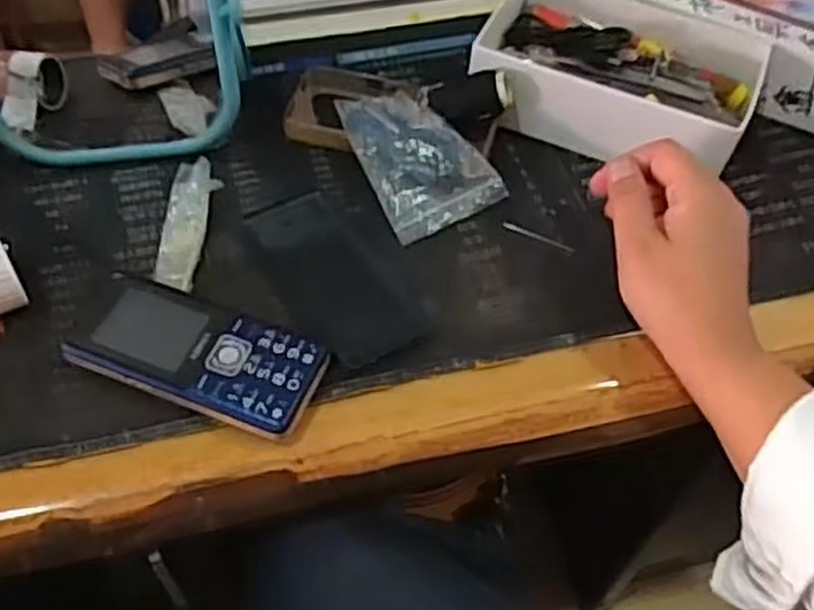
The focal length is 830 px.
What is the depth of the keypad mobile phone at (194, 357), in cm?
42.8
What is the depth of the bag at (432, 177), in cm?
50.6
